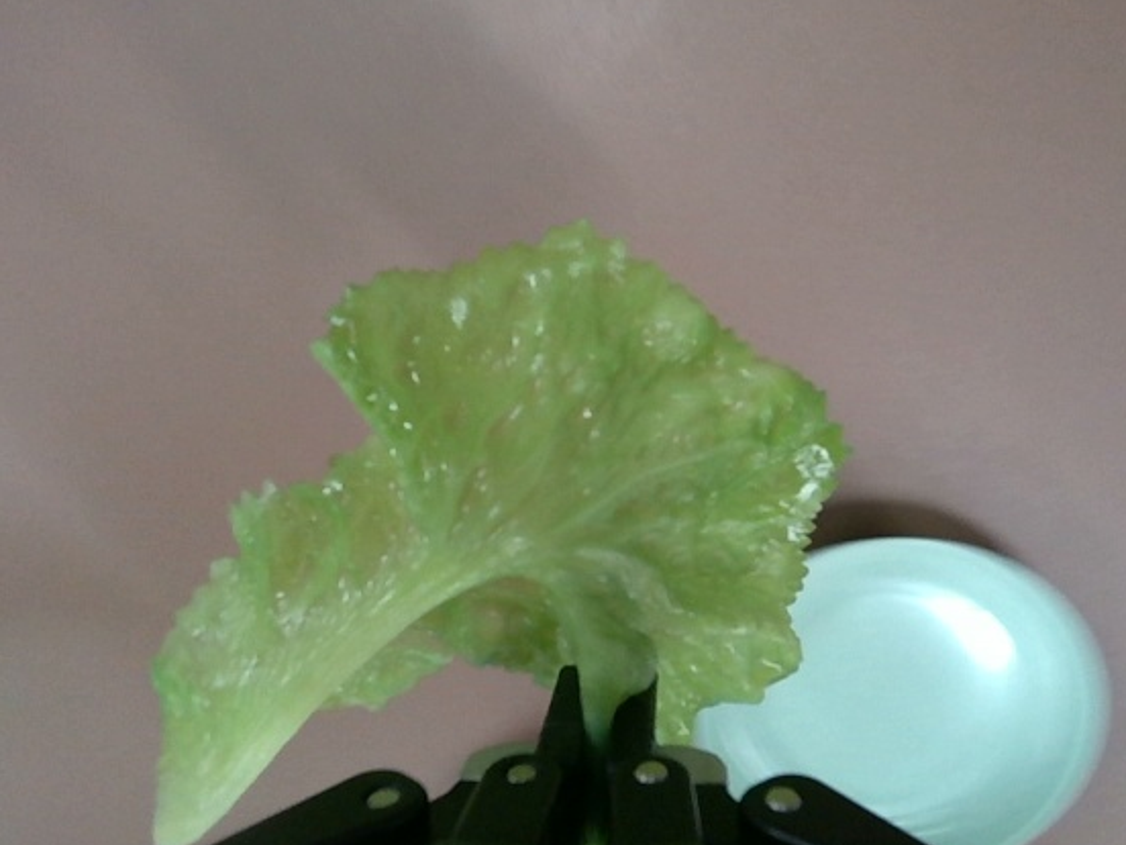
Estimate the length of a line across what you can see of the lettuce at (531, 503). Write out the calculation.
Physical size ≈ 12.4 cm
Edges: (211, 572), (841, 438)
Size in the image = sqrt((841 - 211)^2 + (572 - 438)^2) = 644 px
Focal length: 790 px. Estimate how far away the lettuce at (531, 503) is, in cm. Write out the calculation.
Distance from the camera = focal length * physical size / size in the image = 790 * 12.4 / 644 = 15.2 cm
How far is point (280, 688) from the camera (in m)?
0.143
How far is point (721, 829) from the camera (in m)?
0.111
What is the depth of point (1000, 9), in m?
0.326
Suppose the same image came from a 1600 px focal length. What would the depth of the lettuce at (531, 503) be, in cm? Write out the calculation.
Distance from the camera = focal length * physical size / size in the image = 1600 * 12.4 / 644 = 30.8 cm
